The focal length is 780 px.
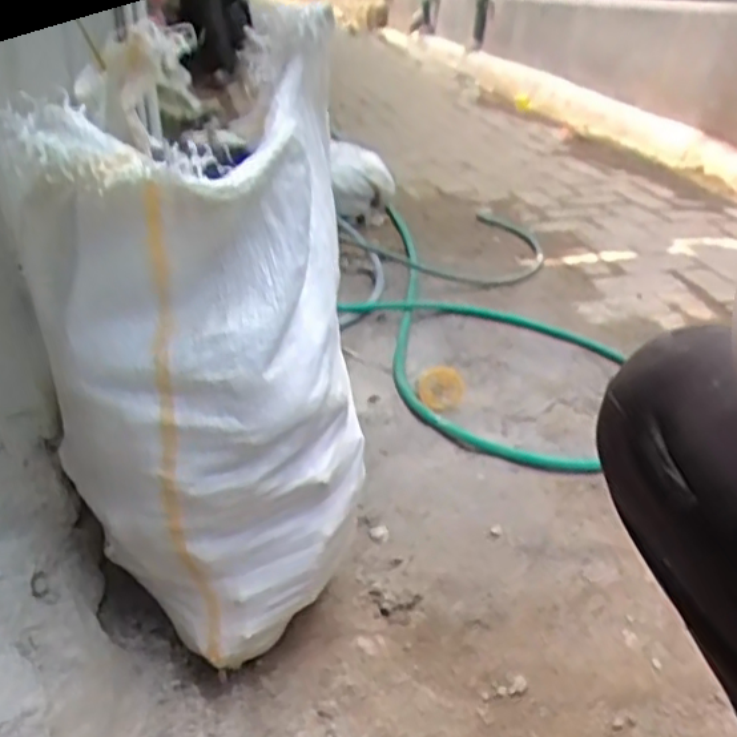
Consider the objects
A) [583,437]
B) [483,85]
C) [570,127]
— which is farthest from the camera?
[483,85]

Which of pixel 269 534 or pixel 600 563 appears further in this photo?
pixel 600 563

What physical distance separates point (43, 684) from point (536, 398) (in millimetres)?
836

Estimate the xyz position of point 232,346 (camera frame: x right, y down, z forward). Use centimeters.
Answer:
(-10.2, -1.6, 58.6)

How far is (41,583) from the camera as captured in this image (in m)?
0.695

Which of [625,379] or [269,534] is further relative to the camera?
[269,534]

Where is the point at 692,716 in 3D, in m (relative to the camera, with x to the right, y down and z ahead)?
(0.312, 0.336, 0.744)

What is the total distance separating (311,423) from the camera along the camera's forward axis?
647mm

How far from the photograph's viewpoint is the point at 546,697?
76.1cm

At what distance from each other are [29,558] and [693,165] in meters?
1.882

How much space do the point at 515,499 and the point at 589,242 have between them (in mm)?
859

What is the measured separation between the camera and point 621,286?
1523 millimetres

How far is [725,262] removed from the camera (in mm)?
1570

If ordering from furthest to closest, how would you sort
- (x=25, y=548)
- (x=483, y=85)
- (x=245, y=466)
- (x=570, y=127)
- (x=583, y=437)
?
(x=483, y=85) → (x=570, y=127) → (x=583, y=437) → (x=25, y=548) → (x=245, y=466)

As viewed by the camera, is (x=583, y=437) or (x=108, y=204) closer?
(x=108, y=204)

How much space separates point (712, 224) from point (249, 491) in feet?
4.860

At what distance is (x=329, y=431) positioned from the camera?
692 mm

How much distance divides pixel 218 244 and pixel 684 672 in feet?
2.063

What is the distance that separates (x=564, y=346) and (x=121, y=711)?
96.1 cm

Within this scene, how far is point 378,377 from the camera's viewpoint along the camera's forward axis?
1.314 metres

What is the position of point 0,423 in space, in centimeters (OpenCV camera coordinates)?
(-34.0, 5.1, 72.3)

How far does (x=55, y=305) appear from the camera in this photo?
2.177 feet

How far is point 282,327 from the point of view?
1.980 feet
